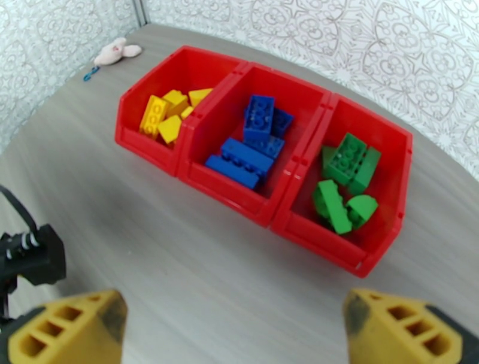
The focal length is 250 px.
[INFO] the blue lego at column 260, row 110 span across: 0.03 m
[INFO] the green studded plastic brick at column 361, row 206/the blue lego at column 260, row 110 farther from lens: The blue lego
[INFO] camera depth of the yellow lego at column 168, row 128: 0.32 m
